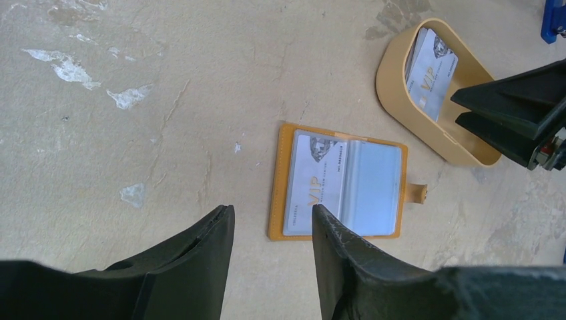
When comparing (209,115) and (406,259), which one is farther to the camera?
(406,259)

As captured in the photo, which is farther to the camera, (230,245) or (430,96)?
(430,96)

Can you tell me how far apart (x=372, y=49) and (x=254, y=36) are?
0.133m

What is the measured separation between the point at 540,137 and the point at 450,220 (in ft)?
0.526

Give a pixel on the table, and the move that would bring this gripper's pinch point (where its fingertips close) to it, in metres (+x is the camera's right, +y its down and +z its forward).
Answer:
(167,100), offset (-0.083, -0.072, 0.067)

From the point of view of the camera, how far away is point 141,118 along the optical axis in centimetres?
20.8

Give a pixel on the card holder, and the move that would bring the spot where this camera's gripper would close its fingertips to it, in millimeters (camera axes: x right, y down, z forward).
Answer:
[374,190], offset (96, 3, 144)

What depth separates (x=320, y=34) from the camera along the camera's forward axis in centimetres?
27.4

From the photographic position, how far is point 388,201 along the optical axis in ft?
0.990

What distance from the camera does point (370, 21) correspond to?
0.302 m

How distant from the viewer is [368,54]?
0.987ft

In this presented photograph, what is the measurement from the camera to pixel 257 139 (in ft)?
0.812

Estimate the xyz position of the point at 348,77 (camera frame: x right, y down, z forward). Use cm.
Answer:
(6.2, -8.7, 29.0)

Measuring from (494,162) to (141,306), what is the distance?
39.1 cm

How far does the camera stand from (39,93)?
0.595 feet

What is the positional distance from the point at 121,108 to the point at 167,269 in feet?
0.571

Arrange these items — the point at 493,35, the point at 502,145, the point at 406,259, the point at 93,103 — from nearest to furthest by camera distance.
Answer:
the point at 93,103
the point at 502,145
the point at 406,259
the point at 493,35

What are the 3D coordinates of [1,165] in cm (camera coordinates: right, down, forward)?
(-17.5, 0.1, 17.4)

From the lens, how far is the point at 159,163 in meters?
0.213
